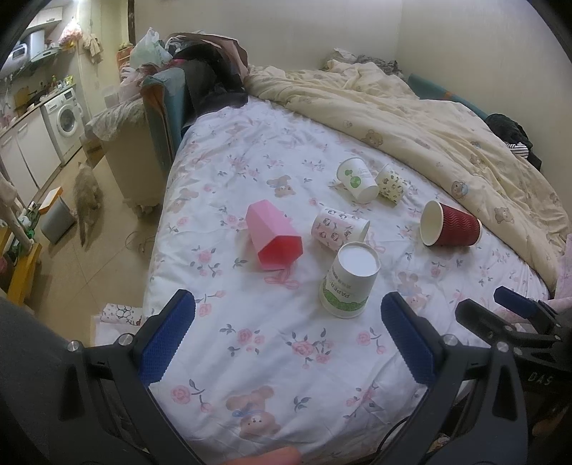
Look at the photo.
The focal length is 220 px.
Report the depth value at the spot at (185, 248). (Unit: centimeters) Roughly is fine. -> 30 centimeters
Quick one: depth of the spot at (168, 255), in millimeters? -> 286 millimeters
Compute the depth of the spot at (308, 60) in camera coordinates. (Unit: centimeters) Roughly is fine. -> 128 centimeters
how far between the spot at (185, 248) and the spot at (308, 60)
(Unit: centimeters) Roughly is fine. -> 164 centimeters
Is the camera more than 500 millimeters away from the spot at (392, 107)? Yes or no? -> yes
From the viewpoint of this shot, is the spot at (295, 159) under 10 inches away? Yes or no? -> no
